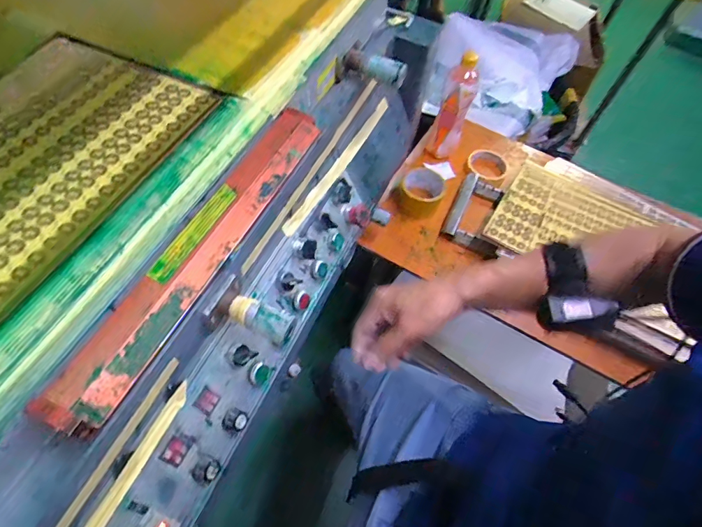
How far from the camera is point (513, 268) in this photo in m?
0.433

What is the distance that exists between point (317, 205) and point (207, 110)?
0.673 feet

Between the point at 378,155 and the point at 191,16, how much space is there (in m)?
0.525

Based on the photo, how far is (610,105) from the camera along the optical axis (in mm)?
1648

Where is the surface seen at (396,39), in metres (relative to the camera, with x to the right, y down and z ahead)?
(0.077, -0.382, 0.731)

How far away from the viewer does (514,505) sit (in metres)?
0.442

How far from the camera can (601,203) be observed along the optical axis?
824 millimetres

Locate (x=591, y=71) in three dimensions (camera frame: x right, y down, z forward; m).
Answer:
(0.858, -0.683, 1.528)

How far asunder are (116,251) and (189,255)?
6.2cm

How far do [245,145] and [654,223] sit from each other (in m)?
0.781

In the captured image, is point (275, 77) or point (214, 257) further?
point (275, 77)

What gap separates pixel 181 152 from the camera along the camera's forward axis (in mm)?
459

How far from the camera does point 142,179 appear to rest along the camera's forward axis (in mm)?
434

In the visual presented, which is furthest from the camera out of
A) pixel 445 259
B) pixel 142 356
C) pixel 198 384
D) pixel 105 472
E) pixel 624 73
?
pixel 624 73

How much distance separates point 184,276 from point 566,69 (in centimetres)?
125.3

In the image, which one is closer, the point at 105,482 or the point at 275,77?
the point at 105,482

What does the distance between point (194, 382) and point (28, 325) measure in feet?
0.592

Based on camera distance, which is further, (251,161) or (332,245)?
(332,245)

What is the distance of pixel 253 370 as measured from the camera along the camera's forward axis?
1.786 ft

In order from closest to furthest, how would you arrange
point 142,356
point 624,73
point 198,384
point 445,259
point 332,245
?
point 142,356 → point 198,384 → point 332,245 → point 445,259 → point 624,73

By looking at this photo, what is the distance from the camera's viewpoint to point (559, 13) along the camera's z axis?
1833 mm

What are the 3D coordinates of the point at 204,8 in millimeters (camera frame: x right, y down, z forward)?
(-303, -526, 887)

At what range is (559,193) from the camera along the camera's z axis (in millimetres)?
841
